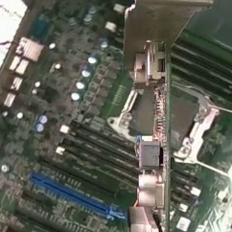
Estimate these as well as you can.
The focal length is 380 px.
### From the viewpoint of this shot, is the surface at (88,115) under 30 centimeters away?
no

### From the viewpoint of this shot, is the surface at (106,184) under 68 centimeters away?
yes

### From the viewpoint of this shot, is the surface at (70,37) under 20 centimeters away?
no

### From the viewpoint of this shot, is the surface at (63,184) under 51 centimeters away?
yes

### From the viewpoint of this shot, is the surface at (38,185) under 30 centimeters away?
no

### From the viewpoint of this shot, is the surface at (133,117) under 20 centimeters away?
no

